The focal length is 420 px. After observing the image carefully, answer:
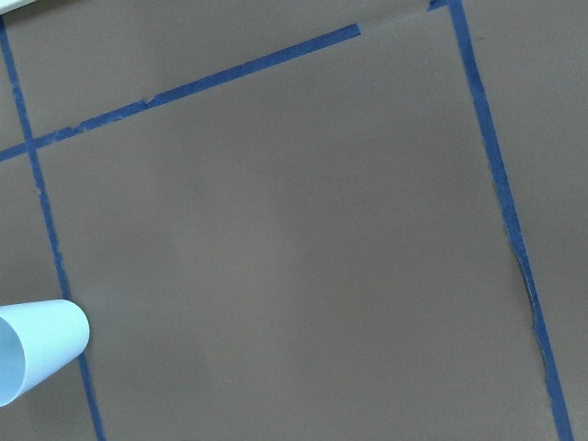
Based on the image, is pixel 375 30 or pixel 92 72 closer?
pixel 375 30

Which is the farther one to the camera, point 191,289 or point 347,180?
point 191,289

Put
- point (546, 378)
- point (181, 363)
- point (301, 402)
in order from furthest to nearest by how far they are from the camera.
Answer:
point (181, 363) > point (301, 402) > point (546, 378)

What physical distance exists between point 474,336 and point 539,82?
19.4 centimetres

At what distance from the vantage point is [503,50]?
31.2 centimetres

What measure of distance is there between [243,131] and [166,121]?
0.234ft

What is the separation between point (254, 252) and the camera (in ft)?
1.182

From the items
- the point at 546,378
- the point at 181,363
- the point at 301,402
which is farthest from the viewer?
the point at 181,363

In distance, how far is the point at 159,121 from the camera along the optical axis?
37.5cm

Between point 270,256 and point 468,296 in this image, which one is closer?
point 468,296

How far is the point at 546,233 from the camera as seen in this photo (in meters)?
0.310

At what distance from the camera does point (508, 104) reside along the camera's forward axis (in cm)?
31.2

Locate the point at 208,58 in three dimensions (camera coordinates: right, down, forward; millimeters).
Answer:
(-74, -137, 363)

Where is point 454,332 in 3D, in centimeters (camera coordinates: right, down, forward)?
(12.2, 8.7, 32.7)

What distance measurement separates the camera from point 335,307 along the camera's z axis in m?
0.346

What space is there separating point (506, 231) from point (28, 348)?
369 millimetres

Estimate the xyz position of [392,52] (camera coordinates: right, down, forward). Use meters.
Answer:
(0.076, -0.129, 0.329)

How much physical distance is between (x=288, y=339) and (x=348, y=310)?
0.187ft

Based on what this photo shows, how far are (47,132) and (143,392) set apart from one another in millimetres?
259

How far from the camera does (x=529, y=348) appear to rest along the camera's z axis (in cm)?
31.5

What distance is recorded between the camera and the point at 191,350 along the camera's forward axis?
37.7cm

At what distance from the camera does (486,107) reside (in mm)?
316

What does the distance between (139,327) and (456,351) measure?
273 millimetres
